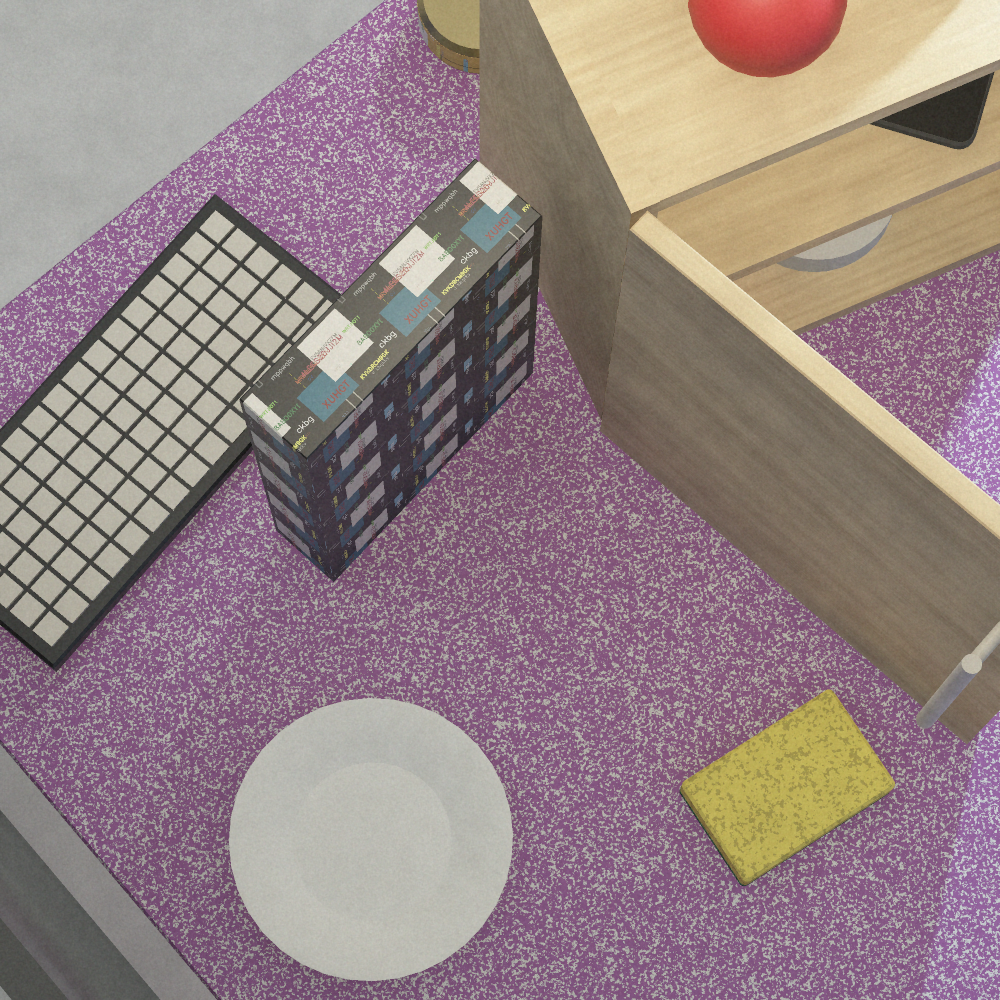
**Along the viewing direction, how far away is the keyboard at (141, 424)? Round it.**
Estimated at 1.8m.

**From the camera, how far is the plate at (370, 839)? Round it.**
Depth: 1.8m.

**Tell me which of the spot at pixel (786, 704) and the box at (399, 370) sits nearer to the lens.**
It looks like the box at (399, 370) is nearer.

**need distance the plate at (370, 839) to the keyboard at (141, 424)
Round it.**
About 0.3m, straight-line.

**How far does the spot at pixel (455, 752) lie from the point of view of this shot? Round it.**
I'd estimate 1.8m.

